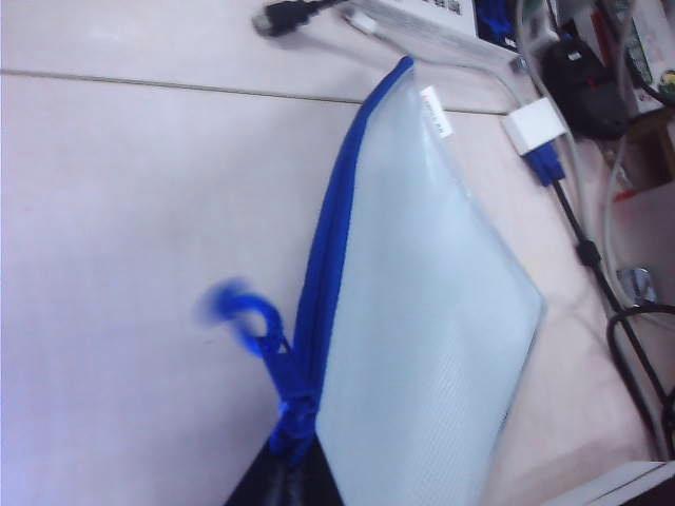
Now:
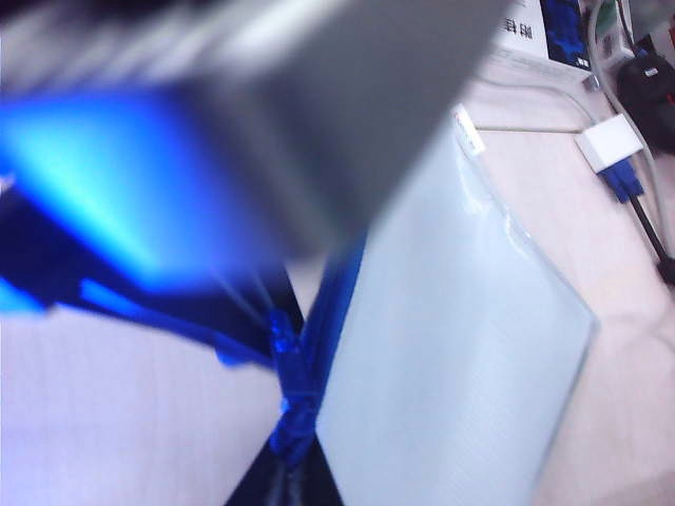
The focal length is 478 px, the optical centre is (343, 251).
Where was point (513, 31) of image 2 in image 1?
[442, 6]
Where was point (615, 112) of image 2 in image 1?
[540, 95]
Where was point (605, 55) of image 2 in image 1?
[532, 37]
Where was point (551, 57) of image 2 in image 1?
[479, 36]
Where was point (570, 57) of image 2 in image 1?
[497, 37]
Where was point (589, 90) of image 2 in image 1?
[515, 71]
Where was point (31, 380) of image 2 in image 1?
out of view
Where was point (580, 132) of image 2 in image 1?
[506, 114]
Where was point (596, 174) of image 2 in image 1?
[520, 157]
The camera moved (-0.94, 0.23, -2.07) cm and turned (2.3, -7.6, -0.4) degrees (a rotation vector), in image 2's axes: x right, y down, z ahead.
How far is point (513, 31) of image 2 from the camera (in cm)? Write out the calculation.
Match in image 1: (442, 6)
Lens distortion: small
Corrected for the turn = (442, 6) rotated by (-2.3, 7.6, 0.4) degrees = (509, 22)
Disparity in y = 22 - 31 = -9 px, too small to triangulate
Depth: about 41.8 cm
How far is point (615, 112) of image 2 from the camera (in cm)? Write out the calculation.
Match in image 1: (540, 95)
Lens distortion: small
Corrected for the turn = (540, 95) rotated by (-2.3, 7.6, 0.4) degrees = (617, 108)
Disparity in y = 108 - 112 = -4 px, too small to triangulate
Depth: about 47.2 cm
